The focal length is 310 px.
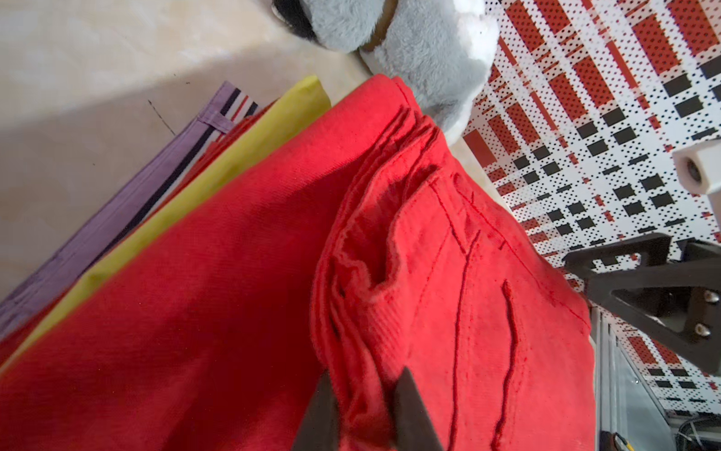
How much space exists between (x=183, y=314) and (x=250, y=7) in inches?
11.52

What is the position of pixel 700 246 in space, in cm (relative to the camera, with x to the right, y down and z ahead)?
(24.8, 1.4, 22.2)

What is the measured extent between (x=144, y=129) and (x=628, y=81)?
549mm

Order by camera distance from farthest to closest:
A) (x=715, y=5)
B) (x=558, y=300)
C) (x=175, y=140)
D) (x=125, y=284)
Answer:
(x=715, y=5)
(x=558, y=300)
(x=175, y=140)
(x=125, y=284)

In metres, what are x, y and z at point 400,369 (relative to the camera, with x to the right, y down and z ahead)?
(0.010, 0.035, 0.081)

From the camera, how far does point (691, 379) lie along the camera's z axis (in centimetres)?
59.0

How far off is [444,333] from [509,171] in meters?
0.47

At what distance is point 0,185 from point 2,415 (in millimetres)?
128

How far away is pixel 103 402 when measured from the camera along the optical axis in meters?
0.10

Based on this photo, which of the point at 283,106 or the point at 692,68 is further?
the point at 692,68

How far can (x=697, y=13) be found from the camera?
333 millimetres

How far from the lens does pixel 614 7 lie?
14.36 inches

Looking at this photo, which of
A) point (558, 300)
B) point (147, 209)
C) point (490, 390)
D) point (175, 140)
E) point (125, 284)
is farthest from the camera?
point (558, 300)

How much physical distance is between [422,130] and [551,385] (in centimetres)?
17.0

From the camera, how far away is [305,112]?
0.20 metres

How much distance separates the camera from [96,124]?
0.19 metres

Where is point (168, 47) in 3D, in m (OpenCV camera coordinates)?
(-0.147, -0.128, 0.229)

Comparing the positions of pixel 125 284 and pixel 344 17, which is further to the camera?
pixel 344 17

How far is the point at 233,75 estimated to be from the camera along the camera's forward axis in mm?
255

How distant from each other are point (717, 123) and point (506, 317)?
1.420ft

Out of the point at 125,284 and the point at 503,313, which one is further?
the point at 503,313

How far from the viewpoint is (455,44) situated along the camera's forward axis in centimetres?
30.4

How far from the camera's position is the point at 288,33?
1.016ft
